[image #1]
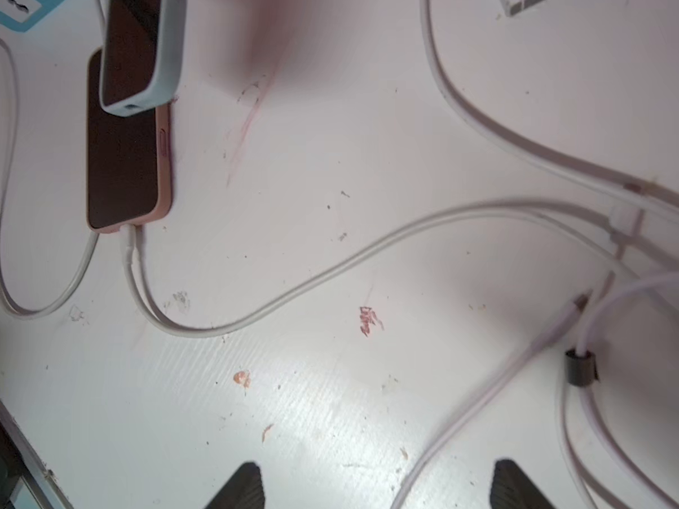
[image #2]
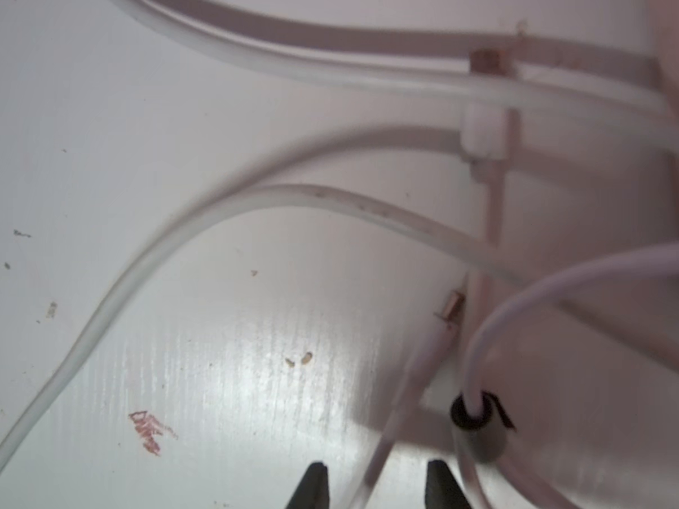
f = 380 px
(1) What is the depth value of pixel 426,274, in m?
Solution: About 0.10 m
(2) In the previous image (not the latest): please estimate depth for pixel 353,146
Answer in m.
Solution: About 0.24 m
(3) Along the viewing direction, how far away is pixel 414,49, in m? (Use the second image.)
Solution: About 0.09 m
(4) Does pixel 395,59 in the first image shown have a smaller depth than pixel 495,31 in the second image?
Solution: Nope
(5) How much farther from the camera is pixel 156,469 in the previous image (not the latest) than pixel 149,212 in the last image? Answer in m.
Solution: 0.15 m
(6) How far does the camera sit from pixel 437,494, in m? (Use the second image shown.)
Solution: About 0.08 m
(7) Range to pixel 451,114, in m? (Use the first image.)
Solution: About 0.22 m
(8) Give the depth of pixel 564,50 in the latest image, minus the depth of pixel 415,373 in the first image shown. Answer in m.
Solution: -0.12 m
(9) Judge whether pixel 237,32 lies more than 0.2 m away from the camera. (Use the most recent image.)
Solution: Nope
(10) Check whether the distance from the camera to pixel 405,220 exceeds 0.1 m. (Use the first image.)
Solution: Yep
